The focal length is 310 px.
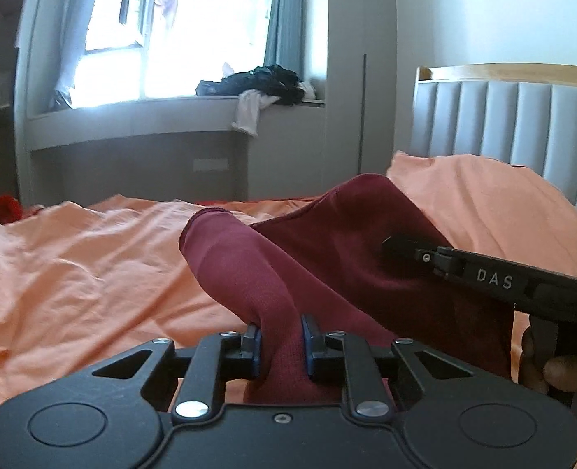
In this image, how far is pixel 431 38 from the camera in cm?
149.7

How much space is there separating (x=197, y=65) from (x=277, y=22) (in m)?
0.715

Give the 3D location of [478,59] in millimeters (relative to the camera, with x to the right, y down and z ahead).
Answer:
(1010, -947, 1213)

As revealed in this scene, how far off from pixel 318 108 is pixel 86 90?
1.768m

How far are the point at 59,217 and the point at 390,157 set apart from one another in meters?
2.004

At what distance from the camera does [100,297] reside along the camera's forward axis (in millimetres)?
354

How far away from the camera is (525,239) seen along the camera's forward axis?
442 mm

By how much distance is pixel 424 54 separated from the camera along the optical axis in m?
1.586

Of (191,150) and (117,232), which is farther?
(191,150)

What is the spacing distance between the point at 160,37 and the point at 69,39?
770 mm

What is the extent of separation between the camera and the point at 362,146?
6.424 ft

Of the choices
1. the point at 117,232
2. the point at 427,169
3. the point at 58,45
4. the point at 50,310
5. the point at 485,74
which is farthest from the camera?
the point at 58,45

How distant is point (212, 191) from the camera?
2.241 meters

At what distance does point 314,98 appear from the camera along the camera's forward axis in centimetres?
180.7

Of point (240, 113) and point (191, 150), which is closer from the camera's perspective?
point (240, 113)

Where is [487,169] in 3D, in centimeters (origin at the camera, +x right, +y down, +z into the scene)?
(50.6, -17.3, 65.7)

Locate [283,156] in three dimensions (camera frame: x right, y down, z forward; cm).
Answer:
(-3.0, -46.9, 181.2)

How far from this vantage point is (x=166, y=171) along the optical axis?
2.083 meters

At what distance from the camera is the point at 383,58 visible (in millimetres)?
1807

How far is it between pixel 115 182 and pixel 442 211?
2.107m

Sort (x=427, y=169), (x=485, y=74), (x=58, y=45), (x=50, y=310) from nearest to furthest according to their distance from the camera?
(x=50, y=310) → (x=427, y=169) → (x=485, y=74) → (x=58, y=45)

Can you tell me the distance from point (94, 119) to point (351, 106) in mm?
1570

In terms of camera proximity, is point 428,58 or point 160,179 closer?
point 428,58
